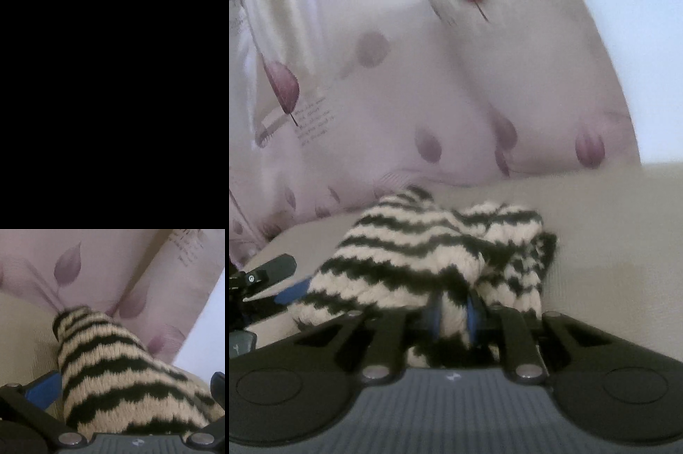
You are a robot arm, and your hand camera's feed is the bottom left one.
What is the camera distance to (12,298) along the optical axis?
39.8cm

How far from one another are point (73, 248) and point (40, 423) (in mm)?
396

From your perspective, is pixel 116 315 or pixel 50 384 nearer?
pixel 50 384

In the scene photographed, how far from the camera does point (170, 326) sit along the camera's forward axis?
570mm

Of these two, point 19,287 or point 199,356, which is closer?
point 19,287

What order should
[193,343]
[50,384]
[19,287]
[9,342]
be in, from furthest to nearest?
[193,343] → [19,287] → [9,342] → [50,384]

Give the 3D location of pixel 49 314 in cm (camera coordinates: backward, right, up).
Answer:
(-44.6, -12.8, 5.4)

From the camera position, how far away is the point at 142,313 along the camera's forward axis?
1.635 ft

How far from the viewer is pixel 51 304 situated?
0.448 m

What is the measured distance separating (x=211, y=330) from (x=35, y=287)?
0.532m

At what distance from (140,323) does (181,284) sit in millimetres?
134

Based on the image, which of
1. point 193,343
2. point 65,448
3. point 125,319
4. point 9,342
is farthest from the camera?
point 193,343

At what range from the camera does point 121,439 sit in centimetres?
6.4

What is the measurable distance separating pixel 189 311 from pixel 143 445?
556 mm

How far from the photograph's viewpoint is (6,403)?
0.085 meters

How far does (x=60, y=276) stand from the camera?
16.88 inches

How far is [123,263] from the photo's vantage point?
455 millimetres

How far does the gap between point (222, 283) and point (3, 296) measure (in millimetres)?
579

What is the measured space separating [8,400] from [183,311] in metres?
0.536

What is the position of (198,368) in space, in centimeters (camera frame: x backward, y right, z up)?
(-73.4, 29.2, -9.6)

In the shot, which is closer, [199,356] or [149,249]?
[149,249]

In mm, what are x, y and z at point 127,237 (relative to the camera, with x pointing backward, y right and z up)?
(-427, 27, 211)

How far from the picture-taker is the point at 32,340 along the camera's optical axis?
11.91 inches
